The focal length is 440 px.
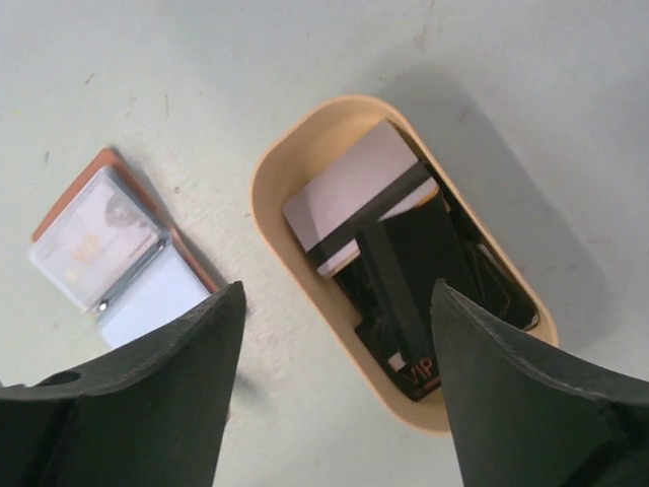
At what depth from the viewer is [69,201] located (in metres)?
0.334

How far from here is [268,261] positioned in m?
0.299

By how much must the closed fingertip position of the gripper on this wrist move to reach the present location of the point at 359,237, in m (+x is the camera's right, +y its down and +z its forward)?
(0.016, -0.020, 0.103)

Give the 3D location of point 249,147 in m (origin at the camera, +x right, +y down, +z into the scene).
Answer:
(-0.049, -0.063, 0.292)

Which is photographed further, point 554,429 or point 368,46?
point 368,46

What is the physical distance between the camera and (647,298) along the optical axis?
0.237 m

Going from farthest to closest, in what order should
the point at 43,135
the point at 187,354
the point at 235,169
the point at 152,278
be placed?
1. the point at 43,135
2. the point at 152,278
3. the point at 235,169
4. the point at 187,354

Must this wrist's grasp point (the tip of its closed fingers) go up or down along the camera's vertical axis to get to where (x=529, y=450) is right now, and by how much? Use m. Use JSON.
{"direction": "down", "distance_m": 0.019}

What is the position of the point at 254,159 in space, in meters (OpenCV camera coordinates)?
(-0.046, -0.055, 0.292)

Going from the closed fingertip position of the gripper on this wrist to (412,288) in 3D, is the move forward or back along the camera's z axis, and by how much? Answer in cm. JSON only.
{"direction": "forward", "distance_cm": 9.8}

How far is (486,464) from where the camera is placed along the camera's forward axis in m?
0.094

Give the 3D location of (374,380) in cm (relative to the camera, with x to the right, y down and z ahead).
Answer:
(2.9, 7.8, 24.7)

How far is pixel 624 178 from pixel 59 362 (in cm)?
42.6

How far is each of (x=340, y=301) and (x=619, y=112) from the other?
188mm

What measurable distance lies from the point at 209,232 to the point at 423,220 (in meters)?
0.151

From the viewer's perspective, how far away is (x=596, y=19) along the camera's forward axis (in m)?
0.226

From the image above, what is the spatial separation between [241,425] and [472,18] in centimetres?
30.8

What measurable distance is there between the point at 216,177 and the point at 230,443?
0.196 m

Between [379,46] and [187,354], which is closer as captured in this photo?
[187,354]

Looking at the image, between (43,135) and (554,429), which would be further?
(43,135)

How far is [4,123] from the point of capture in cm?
34.7

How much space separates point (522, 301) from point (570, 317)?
40 millimetres

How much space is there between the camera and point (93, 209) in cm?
31.1

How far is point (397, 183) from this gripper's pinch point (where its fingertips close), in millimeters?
116

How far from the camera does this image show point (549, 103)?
0.238 meters

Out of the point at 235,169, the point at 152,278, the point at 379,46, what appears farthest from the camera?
the point at 152,278

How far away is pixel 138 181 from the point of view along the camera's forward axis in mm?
319
